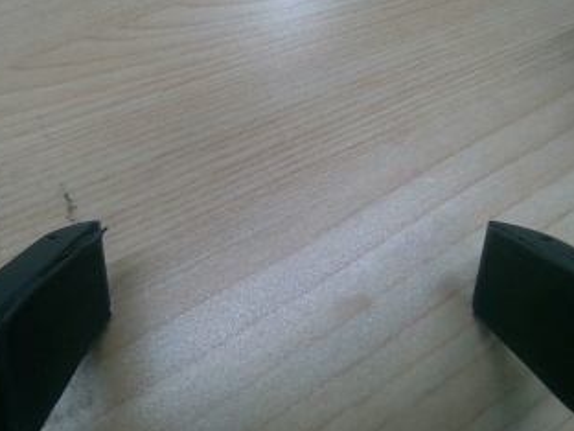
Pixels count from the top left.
The surface at <173, 384> sits 88 millimeters from the camera.
Seen from the camera, the surface at <175, 52> lies at a depth of 134 millimeters.
Going straight from the surface at <87, 315> to the surface at <374, 251> covers 70 millimeters.
